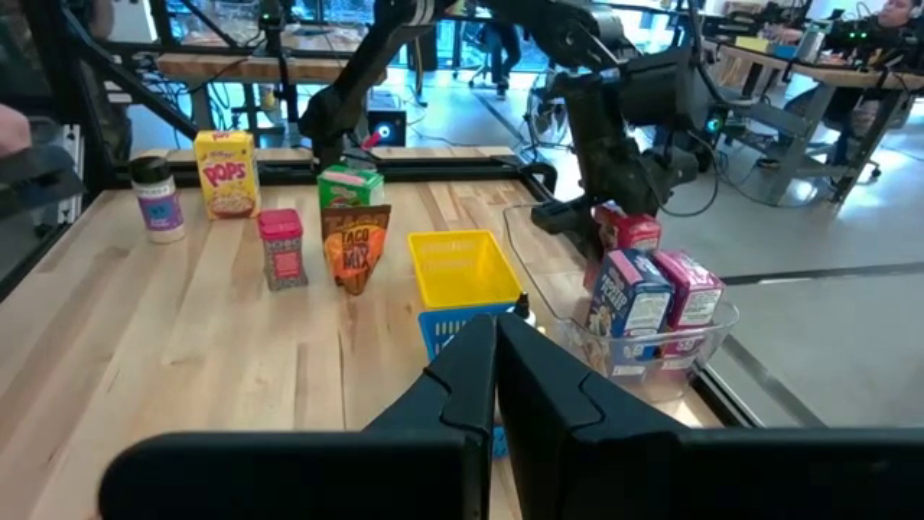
(1) how far apart the brown taco-mix pouch near column 354, row 226 and the blue carton near column 633, row 291
Report lengths in cm.
Solution: 31.1 cm.
(2) Hey, how wide's the brown taco-mix pouch? Report lengths in cm.
Solution: 6.8 cm.
(3) The brown taco-mix pouch — depth? Report lengths in cm.
Solution: 54.5 cm.
(4) Which would the camera see as farther away: the blue carton near column 633, row 291 or the green carton near column 351, row 187?
Solution: The green carton.
